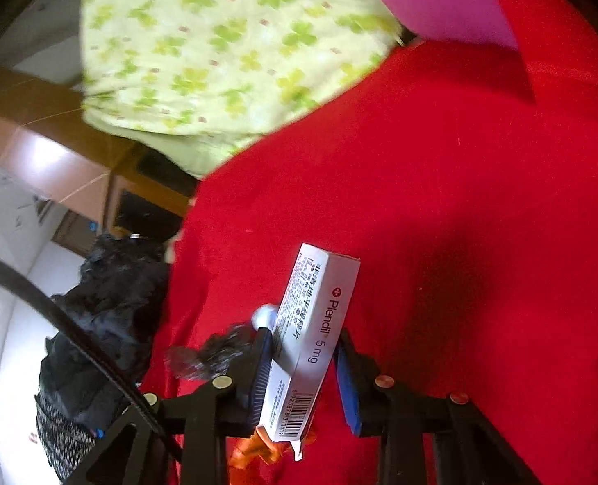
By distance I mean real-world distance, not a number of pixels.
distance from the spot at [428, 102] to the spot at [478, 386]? 281 millimetres
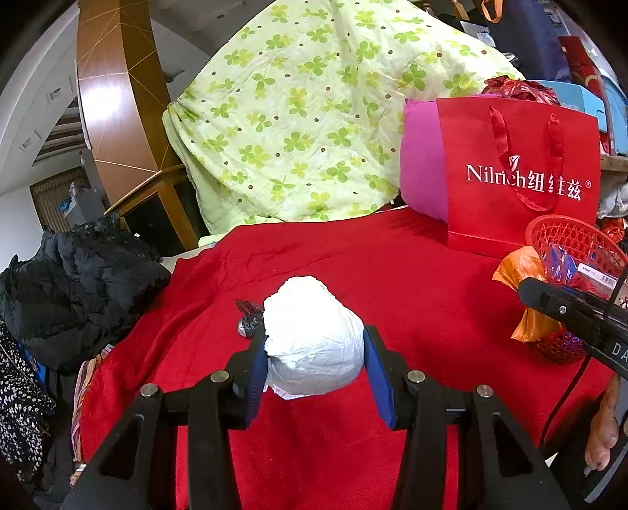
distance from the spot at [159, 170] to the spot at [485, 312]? 1188 millimetres
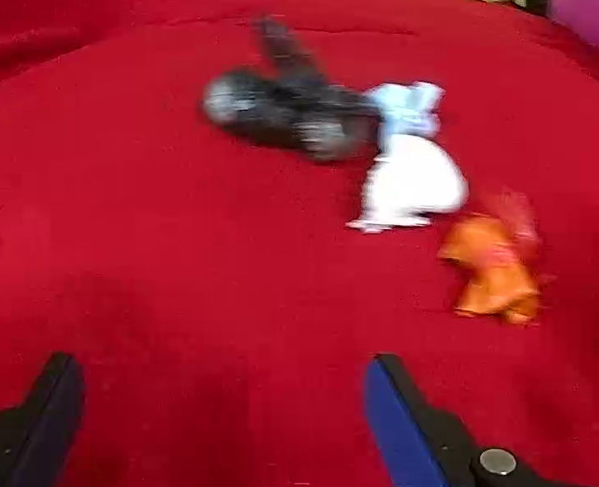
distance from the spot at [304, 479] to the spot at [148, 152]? 244 millimetres
